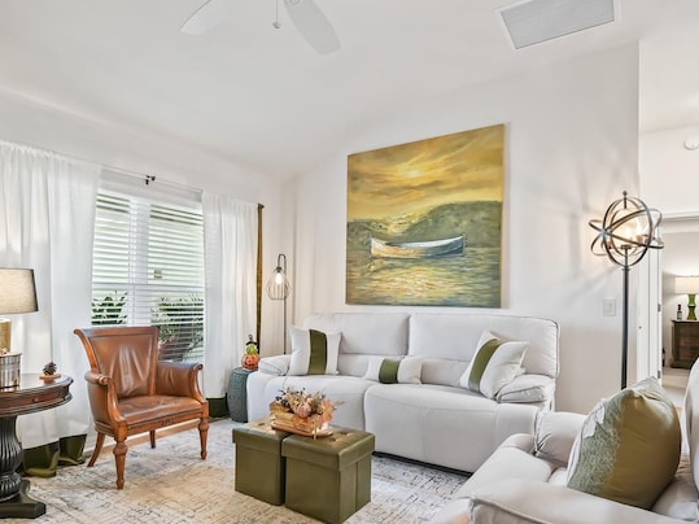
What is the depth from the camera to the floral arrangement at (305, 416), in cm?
238.9
